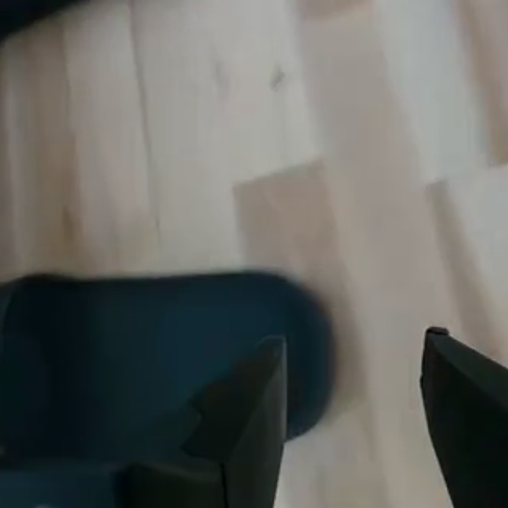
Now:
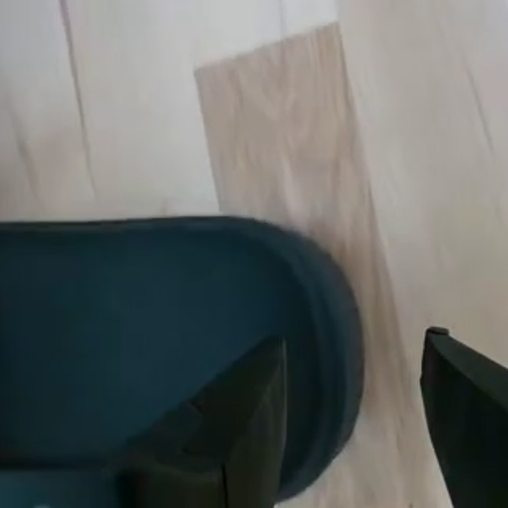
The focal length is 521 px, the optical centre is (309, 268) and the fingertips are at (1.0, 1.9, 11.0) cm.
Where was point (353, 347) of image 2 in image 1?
[332, 362]
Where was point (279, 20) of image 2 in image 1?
[283, 156]
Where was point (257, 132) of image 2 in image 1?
[271, 222]
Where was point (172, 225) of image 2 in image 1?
[215, 278]
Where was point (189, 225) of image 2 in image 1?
[228, 278]
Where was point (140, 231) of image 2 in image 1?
[194, 281]
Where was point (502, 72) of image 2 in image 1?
[417, 189]
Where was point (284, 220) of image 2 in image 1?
[289, 275]
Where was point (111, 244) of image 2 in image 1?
[177, 289]
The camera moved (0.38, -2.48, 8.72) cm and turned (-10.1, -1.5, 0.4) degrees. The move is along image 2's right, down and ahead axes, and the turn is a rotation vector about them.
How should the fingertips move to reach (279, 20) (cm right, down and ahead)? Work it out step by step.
In image 1: (283, 156)
Lens distortion: small, but there's too little parallax to triangulate reliably
Depth ≈ 14.9 cm
Right of the camera = (x − centre x) × depth ÷ focal length = (279 − 309) × 14.9 ÷ 521 = -0.9 cm
Down from the camera = (y − centre y) × depth ÷ focal length = (20 − 268) × 14.9 ÷ 521 = -7.1 cm
Offset = (right, down, depth) − fingertips = (-0.9, -7.1, 14.9) − (1.0, 1.9, 11.0) = (-1.9, -9.0, 3.9) cm
Between the fingers? no
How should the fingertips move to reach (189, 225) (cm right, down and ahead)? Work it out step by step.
In image 1: (228, 278)
Lens distortion: small
Corrected for the turn = (228, 278) rotated by (10.1, 1.5, -0.4) degrees = (241, 186)
Disparity in x = 241 − 189 = 52 px
Pixels from centre = 241 − 309 = -68 px
Depth = (focal length × move right − pixels from centre × move ahead) ÷ disparity = (521 × 0.38 − (-68) × 8.72) ÷ 52 = (197.98 − (-592.96)) ÷ 52 = 790.94 ÷ 52 = 15.2 cm
Right of the camera = (x − centre x) × depth ÷ focal length = (189 − 309) × 15.2 ÷ 521 = -3.5 cm
Down from the camera = (y − centre y) × depth ÷ focal length = (225 − 268) × 15.2 ÷ 521 = -1.3 cm
Offset = (right, down, depth) − fingertips = (-3.5, -1.3, 15.2) − (1.0, 1.9, 11.0) = (-4.5, -3.2, 4.2) cm
Between the fingers? no
